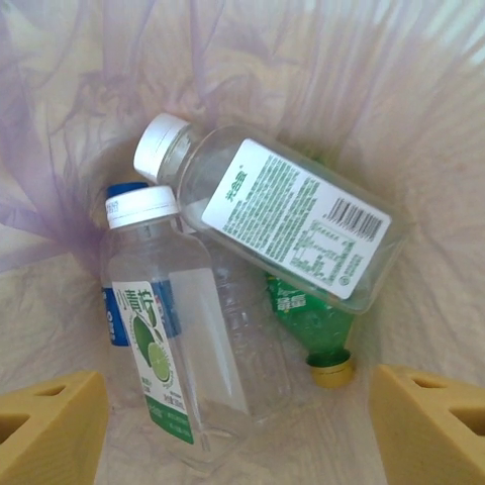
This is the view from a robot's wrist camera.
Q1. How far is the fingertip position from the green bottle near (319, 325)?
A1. 18.9 centimeters

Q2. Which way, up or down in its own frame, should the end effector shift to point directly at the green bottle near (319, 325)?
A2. down

